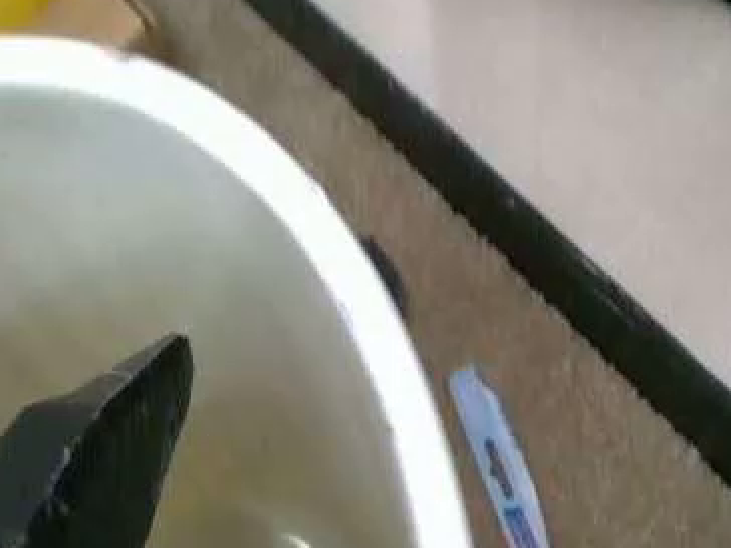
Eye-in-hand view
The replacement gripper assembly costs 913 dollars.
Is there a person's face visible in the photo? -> No, there is no face visible in the photo.
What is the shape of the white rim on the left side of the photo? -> Curved, like part of a circle
Could you check if the spot at pixel (497, 496) is closer to the camera than 0.82 m? Return a boolean. -> true
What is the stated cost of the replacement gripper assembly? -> 913 dollars
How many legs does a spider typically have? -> A spider typically has eight legs.
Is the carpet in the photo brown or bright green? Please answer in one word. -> Brown
